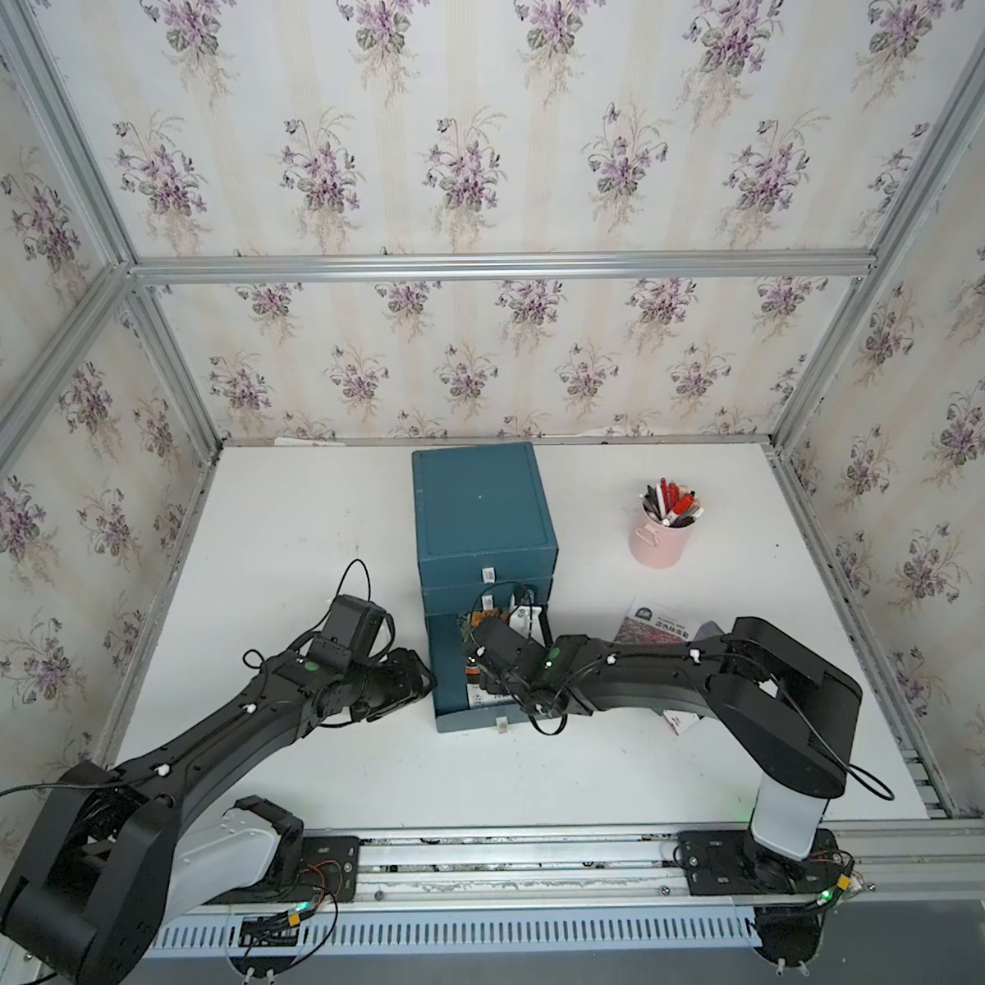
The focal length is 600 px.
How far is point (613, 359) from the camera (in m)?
1.141
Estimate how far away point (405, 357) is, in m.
1.118
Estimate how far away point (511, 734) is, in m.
0.853
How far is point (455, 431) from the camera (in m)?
1.248
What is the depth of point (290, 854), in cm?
65.3
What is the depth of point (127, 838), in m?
0.405
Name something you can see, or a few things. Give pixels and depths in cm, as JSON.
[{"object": "aluminium front rail frame", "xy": [513, 891], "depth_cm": 73.6}, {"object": "red and black pens", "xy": [664, 501], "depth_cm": 100.1}, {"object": "pink pen cup", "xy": [657, 545], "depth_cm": 97.3}]
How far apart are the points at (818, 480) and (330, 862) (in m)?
1.069
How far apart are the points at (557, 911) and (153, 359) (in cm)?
105.1
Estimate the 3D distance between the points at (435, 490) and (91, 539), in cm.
52.4
